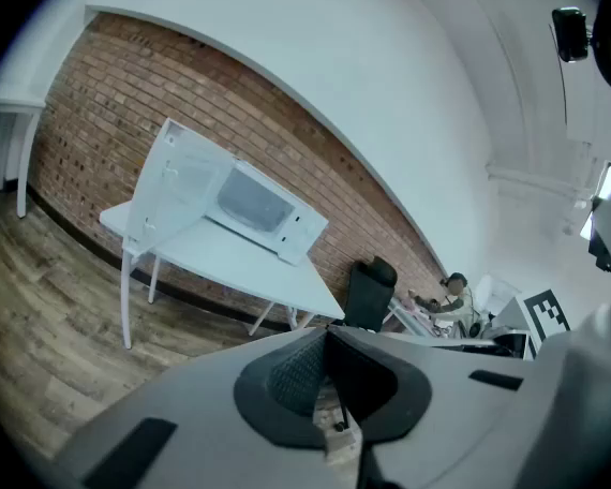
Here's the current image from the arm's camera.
how much further is the spot at [256, 299] than the spot at [175, 250] from the cam
Tell me briefly.
=> It's 78.7 cm farther away.
Tell me the distance between the spot at [338, 220] and the spot at [256, 299]. Tell me briefly.
=> I'd say 80.1 cm.
Depth of the spot at [337, 277] from the viewer? Tell me briefly.
=> About 125.9 cm.
What distance separates the spot at [338, 220] from the camera? Tell me briefly.
=> The spot at [338, 220] sits about 106.5 cm away.
Which would the camera see as farther away: the spot at [295, 243] or the spot at [412, 141]? Tell me briefly.
=> The spot at [412, 141] is further away.
